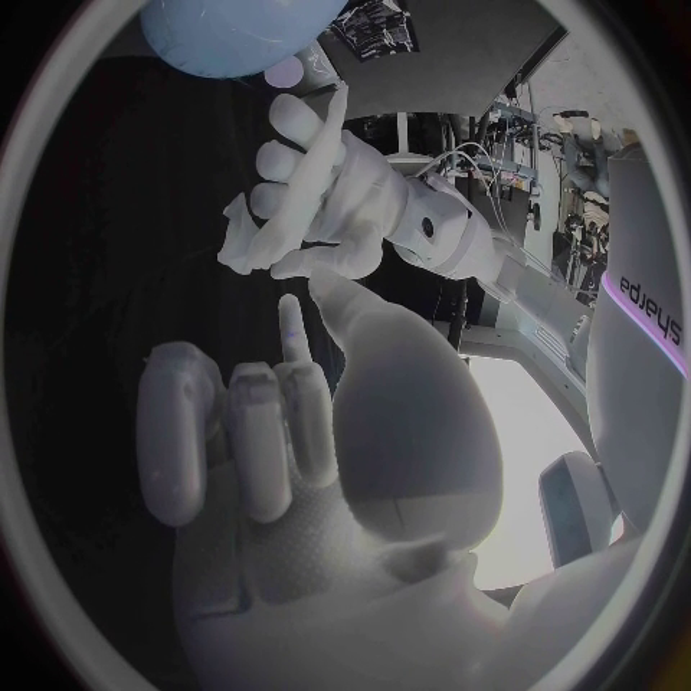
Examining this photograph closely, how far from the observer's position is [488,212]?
939 millimetres

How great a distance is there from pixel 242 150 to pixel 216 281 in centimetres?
46.3

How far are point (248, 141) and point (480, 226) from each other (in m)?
0.90

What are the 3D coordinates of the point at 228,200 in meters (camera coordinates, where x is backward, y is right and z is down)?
(-0.585, -0.427, -0.442)

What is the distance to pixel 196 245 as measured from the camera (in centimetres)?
49.9

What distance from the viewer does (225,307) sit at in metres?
0.64

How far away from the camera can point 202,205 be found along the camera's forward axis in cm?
48.7

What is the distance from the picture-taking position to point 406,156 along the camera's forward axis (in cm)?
112.0

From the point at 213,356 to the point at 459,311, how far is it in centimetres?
87.4

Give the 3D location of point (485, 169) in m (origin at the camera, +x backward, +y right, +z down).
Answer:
(-0.857, 0.960, -0.934)

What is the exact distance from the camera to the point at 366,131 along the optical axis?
2158mm

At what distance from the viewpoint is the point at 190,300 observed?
506 millimetres

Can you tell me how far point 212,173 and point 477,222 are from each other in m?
0.79

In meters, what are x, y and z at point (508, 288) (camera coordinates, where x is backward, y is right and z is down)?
(-0.324, 0.371, -0.101)

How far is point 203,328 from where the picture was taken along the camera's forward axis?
561mm

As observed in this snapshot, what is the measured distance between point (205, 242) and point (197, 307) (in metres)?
0.18

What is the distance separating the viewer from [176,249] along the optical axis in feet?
1.43
